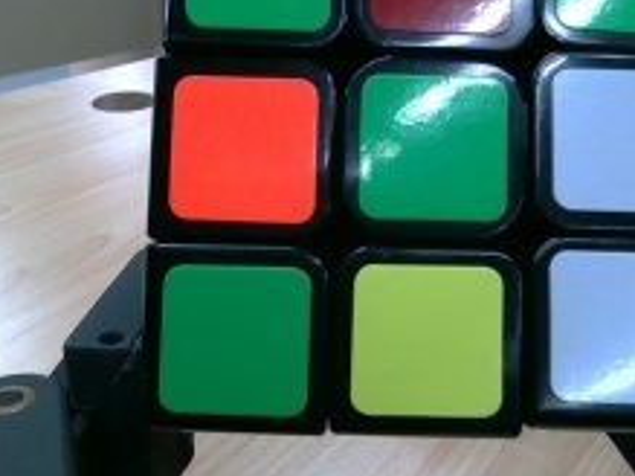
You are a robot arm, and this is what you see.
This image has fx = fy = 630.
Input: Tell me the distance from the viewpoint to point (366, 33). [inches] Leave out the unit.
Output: 2.7
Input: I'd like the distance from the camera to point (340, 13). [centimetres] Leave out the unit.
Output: 7.0
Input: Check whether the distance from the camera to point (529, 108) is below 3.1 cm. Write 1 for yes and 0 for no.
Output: 0
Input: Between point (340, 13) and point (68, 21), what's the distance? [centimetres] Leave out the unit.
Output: 177.7
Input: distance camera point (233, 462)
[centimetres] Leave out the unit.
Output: 19.7
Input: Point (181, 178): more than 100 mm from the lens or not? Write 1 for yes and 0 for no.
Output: 0
